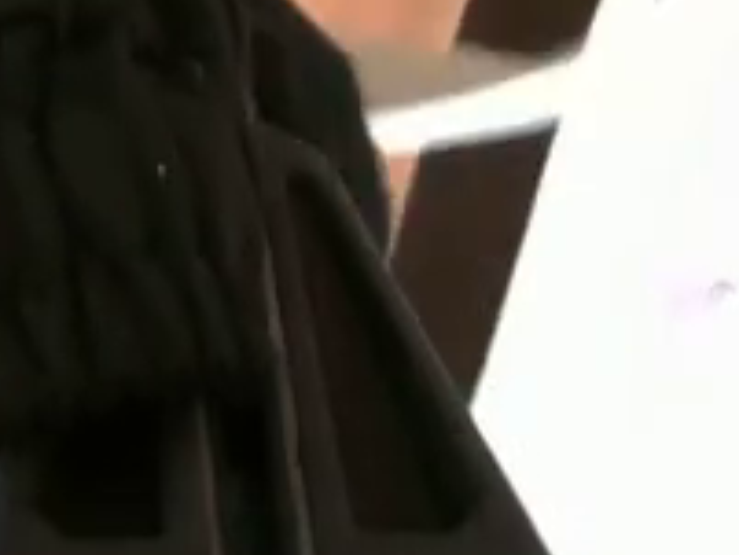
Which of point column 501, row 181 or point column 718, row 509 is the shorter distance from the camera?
point column 718, row 509

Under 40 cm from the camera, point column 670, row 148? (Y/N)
N

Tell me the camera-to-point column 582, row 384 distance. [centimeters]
approx. 71.9 cm

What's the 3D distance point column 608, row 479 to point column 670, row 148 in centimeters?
approx. 18.5 cm

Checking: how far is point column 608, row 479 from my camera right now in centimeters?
approx. 70.0 cm

